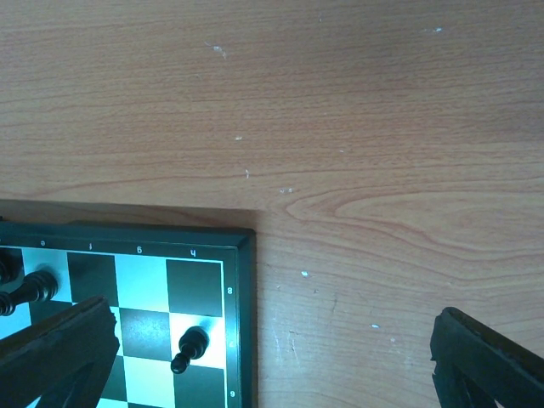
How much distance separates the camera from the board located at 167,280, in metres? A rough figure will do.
Roughly 0.18 metres from the viewpoint.

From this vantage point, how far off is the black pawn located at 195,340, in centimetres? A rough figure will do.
18 centimetres, roughly.

